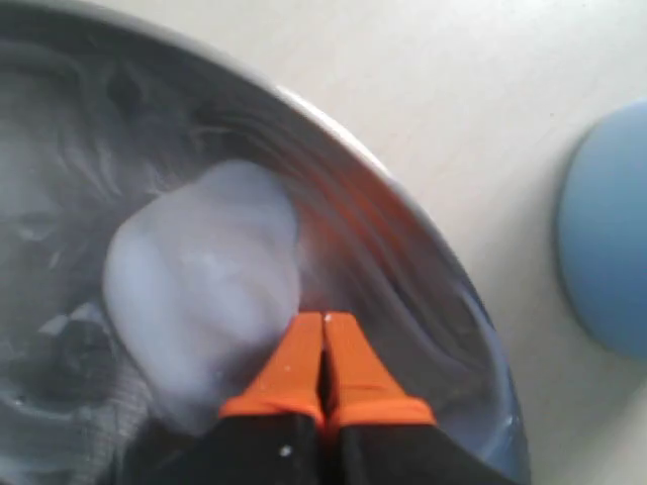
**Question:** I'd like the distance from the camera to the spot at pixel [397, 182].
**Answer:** Its depth is about 13.8 cm.

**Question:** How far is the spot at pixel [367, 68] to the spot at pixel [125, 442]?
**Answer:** Just about 10.9 cm.

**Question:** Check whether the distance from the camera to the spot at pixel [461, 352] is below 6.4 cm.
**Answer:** No

